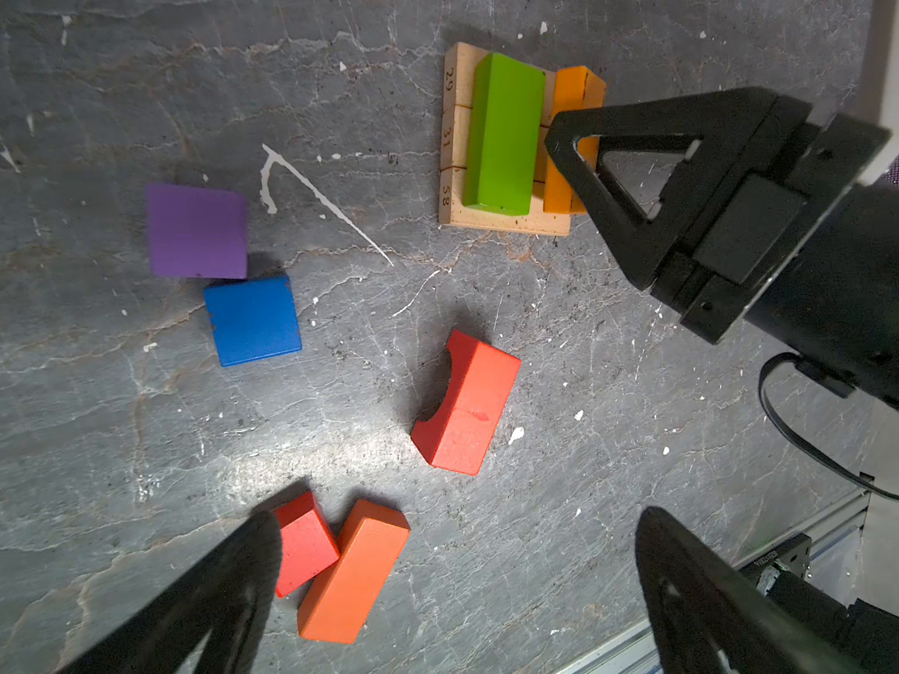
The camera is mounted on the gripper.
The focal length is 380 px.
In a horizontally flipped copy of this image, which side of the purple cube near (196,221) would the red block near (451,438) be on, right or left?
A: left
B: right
A
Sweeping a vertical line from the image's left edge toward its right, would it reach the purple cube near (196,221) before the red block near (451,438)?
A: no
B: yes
B
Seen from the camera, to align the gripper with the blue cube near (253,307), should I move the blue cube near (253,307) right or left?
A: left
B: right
B
